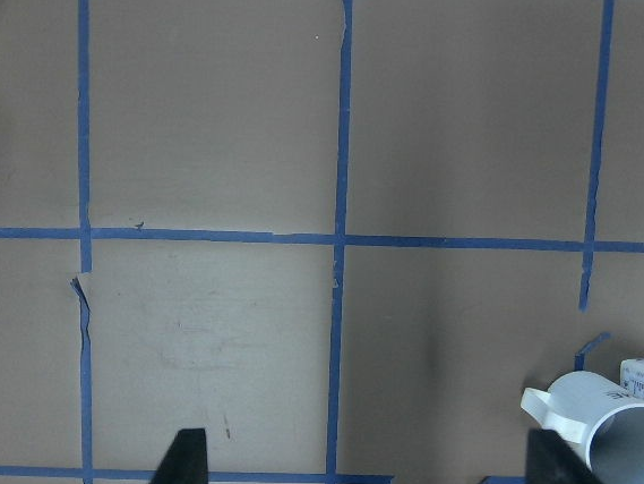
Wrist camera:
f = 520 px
- What's the camera's distance to point <346, 320>, in centimeters?
= 50.6
- How far is point <80, 33> from where the picture was taken, in centimeters?
= 48.2
- Let me check the distance from point <80, 56> to point <607, 443>. (Unit: centimeters)
= 61.3
- If I'm looking through this camera, how far away is point <607, 443>, in centimeters?
= 49.8
- how far apart point <44, 147> and point <80, 33>
(Unit: centimeters)
= 11.0
- Distance of point <263, 400> from the lens, in centimeters?
= 51.1
- depth of point <119, 325>
(Unit: centimeters)
= 50.2
- How far does point <44, 147> lie from the point of view of this shot, in centimeters?
= 48.9
